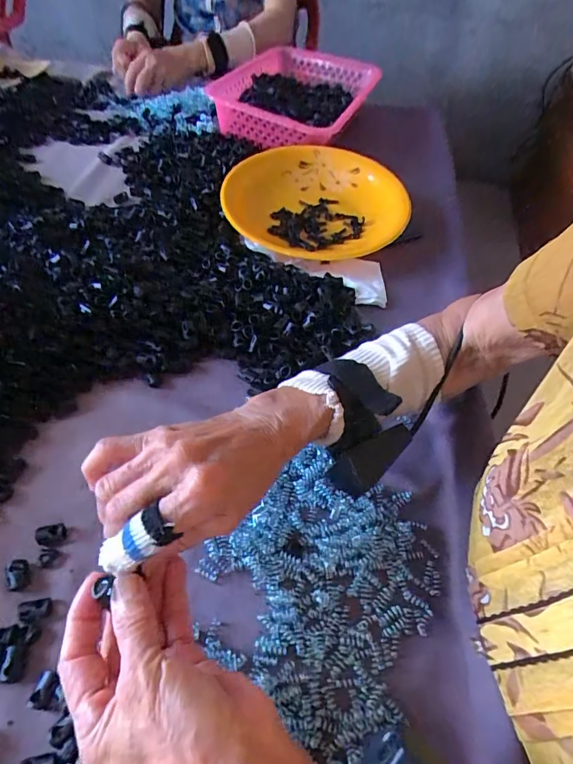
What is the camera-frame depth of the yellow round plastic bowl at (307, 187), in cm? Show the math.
Edges: (219, 195), (412, 211)
Physical size across the view ≈ 26.5 cm
Size in the image = sqrt((412 - 219)^2 + (211 - 195)^2) = 194 px
Focal length ≈ 440 px
Distance = focal length * physical size / size in the image = 440 * 26.5 / 194 = 60.1 cm
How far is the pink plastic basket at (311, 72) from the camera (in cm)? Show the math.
Edges: (205, 89), (381, 78)
Physical size across the view ≈ 30.4 cm
Size in the image = sqrt((381 - 205)^2 + (89 - 78)^2) = 176 px
Distance = focal length * physical size / size in the image = 440 * 30.4 / 176 = 76.0 cm
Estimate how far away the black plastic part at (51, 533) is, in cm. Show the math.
Edges: (34, 534), (67, 534)
Physical size across the view ≈ 2.5 cm
Size in the image = 67 - 34 = 33 px
Distance = focal length * physical size / size in the image = 440 * 2.5 / 33 = 33.3 cm
